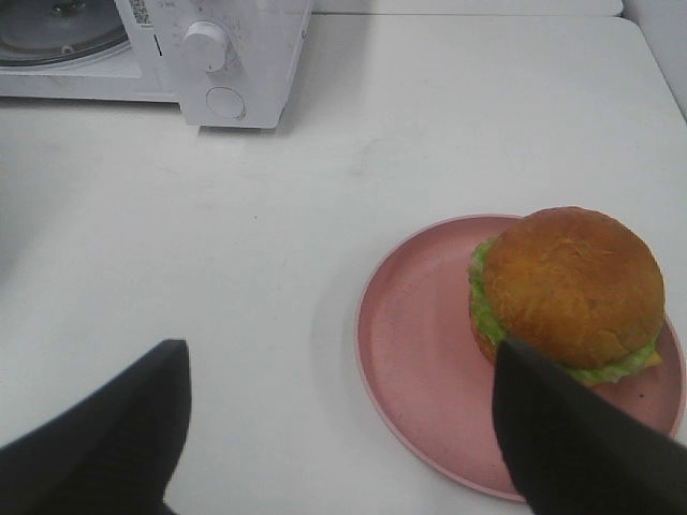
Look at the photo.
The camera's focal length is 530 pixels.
Estimate how far the pink round plate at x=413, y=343 sits to the left or right of the gripper tips.
From here, 5.5 cm right.
How far laterally do the gripper fingers have to travel to be aligned with the burger?
13.3 cm right, more or less.
With 40 cm more along my pointing direction, would I still be short of the burger?
no
